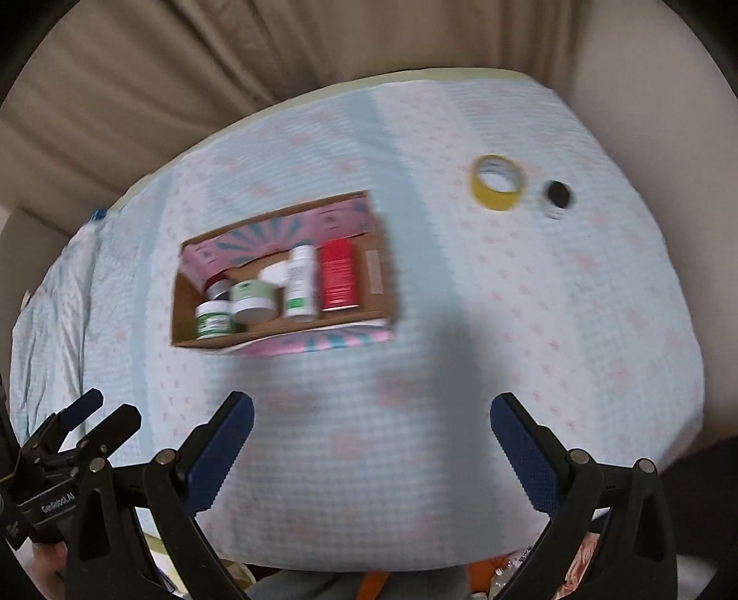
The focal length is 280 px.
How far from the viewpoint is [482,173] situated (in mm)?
392

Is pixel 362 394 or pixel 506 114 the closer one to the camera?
pixel 362 394

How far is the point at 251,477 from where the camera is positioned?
0.322 m

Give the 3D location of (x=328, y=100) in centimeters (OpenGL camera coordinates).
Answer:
(-9.4, 48.7, -50.6)

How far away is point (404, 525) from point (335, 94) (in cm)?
82.0

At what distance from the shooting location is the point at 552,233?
0.350 metres

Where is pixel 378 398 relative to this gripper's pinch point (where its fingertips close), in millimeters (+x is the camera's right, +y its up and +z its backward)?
(10, -67, -204)

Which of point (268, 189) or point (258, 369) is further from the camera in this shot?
point (268, 189)

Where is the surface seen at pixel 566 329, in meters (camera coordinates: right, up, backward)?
(0.264, -0.022, -0.311)

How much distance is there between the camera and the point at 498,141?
1.338 ft

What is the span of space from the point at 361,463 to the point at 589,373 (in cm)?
32.4

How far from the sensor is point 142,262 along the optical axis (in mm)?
485

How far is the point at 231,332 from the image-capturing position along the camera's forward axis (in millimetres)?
357

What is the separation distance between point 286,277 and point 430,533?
388 millimetres

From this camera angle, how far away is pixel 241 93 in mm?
529

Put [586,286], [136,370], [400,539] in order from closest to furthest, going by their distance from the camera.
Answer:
[400,539], [586,286], [136,370]

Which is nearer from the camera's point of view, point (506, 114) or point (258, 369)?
point (258, 369)

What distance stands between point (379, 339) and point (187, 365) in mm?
322

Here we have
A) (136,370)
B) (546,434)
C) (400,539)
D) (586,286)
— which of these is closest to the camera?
(546,434)

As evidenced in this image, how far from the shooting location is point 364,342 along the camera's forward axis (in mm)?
347

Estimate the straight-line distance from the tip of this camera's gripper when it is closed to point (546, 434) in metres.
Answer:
0.080

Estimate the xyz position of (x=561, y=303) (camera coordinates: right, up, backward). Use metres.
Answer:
(0.264, 0.014, -0.322)

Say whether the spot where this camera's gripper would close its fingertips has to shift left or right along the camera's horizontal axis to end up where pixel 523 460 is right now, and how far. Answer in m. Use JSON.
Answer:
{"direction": "right", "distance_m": 0.050}

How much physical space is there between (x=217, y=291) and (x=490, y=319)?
14.84 inches

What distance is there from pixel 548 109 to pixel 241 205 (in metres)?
0.699

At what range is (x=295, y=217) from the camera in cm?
33.4

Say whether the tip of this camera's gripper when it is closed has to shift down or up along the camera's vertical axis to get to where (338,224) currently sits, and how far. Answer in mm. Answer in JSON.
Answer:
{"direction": "up", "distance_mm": 155}
